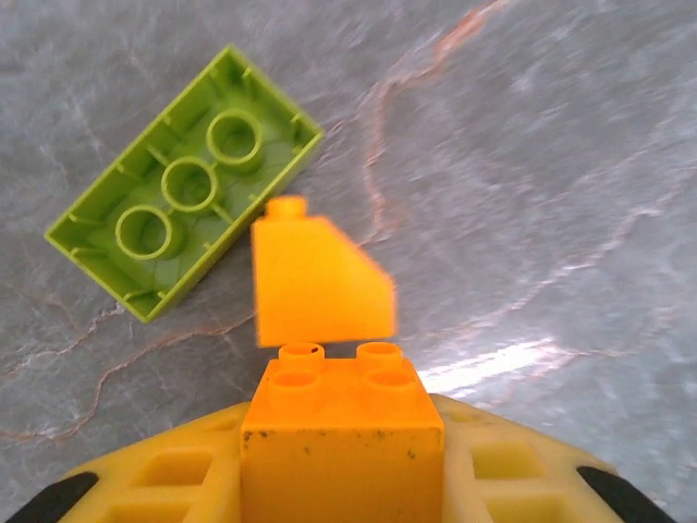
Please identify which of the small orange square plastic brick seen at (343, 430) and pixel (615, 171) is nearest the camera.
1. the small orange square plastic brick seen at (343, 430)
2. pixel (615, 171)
1
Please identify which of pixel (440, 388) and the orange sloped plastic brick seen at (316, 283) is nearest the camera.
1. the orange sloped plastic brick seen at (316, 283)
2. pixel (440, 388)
1
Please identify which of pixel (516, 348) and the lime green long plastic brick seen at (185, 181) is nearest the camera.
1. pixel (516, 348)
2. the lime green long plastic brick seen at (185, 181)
2
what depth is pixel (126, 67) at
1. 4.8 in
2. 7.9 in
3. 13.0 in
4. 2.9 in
1
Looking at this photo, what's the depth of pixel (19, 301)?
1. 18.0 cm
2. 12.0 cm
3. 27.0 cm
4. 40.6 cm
2
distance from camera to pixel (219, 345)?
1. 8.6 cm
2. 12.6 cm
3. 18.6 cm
2
